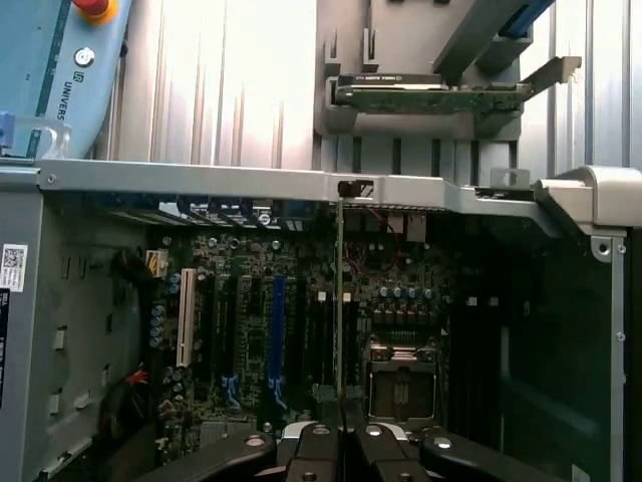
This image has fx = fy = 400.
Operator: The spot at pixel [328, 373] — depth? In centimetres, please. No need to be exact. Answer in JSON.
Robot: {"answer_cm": 36}
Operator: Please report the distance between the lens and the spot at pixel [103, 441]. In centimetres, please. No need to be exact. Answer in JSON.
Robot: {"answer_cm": 28}
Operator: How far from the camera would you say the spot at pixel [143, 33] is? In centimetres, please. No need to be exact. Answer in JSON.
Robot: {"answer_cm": 39}
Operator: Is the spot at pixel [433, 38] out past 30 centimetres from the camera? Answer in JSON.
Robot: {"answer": true}
